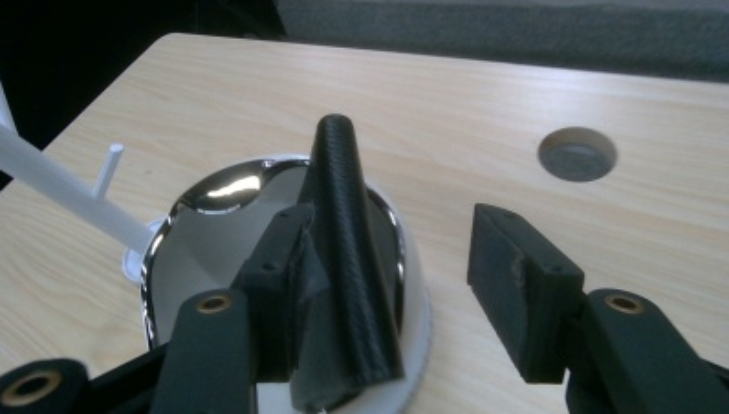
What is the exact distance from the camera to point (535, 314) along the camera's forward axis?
0.248 feet

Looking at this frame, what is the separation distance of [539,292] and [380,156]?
0.260m

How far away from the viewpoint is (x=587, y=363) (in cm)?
6.9

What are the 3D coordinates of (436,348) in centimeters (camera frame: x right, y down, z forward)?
(4.3, 8.4, 23.6)

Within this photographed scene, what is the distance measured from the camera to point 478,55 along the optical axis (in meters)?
1.376

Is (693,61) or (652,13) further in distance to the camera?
(652,13)

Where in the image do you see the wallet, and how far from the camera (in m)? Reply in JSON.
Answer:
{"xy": [350, 235], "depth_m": 0.101}

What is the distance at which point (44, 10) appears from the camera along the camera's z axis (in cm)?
84.1

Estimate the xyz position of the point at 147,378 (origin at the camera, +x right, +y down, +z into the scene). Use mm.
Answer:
(-34, 27, 61)

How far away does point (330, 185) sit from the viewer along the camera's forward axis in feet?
0.364

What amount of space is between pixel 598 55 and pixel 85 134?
1.368m

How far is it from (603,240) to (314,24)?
68.62 inches

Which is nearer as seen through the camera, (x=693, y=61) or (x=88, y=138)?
(x=88, y=138)

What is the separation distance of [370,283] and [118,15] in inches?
47.89

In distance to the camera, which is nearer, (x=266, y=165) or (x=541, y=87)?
(x=266, y=165)

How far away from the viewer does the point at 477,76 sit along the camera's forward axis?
0.352 meters

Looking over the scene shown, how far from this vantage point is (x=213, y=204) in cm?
17.9

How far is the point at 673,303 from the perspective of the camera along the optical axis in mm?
221
